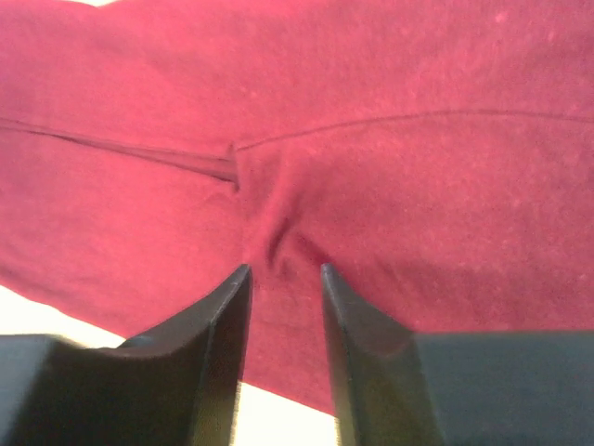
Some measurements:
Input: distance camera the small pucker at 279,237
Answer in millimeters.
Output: 218
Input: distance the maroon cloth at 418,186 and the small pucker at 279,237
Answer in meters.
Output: 0.084
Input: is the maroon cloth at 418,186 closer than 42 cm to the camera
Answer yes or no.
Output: yes
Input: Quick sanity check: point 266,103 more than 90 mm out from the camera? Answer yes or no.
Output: yes
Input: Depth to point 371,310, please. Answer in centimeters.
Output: 9.6
